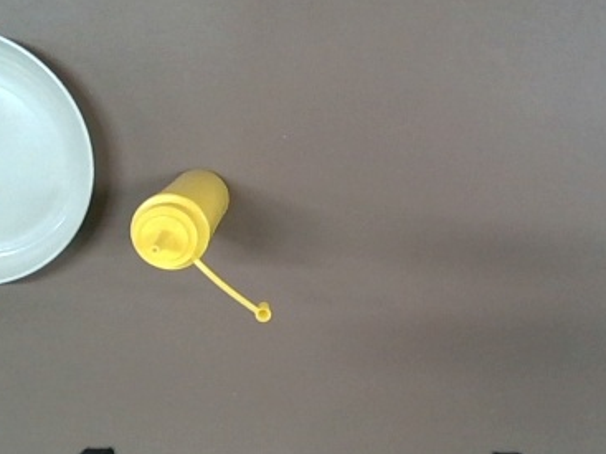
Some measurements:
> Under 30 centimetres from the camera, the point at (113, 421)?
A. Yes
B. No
B
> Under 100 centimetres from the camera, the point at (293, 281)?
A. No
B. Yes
B
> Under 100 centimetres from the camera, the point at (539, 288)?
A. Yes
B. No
A
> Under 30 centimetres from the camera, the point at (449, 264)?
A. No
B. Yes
A
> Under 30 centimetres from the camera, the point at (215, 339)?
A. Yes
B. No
B
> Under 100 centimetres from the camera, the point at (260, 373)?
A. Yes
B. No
A
